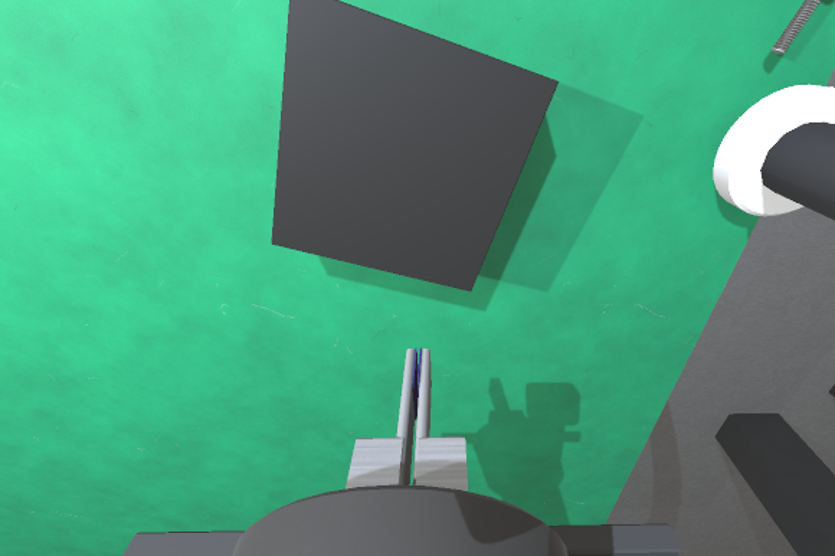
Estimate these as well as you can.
For the fingertips to be even with the box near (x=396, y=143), the arm must advance 11.5 cm.
The gripper's remaining advance to be level with point (x=579, y=231) is 17.1 cm.
The gap between the jaw tips and point (x=196, y=340) is about 31.2 cm.
Taken left-right from the claw, the box is located 1.7 cm left.
The forward offset of point (x=544, y=211) from the gripper's fingertips along the gripper's axis is 17.0 cm.
In this image, point (x=544, y=211) sits on the gripper's right.
